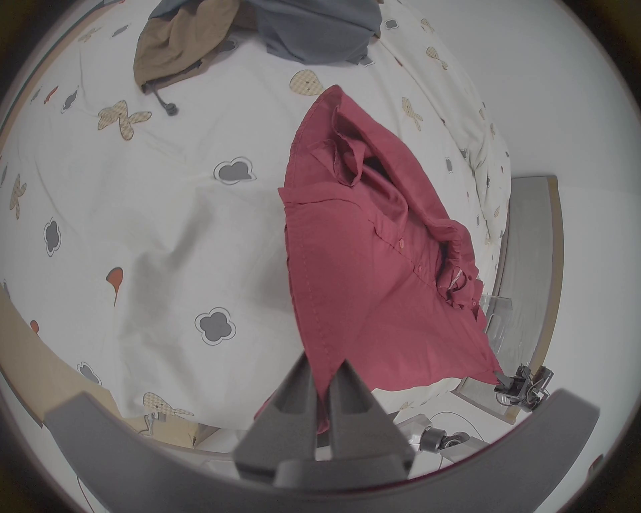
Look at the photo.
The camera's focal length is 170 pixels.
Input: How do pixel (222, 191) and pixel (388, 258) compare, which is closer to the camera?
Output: pixel (222, 191)
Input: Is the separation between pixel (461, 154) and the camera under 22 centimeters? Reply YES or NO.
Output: NO
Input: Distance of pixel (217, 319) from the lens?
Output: 17.2 centimeters
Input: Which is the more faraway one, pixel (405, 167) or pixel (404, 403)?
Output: pixel (404, 403)
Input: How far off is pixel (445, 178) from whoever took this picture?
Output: 35.4 centimeters
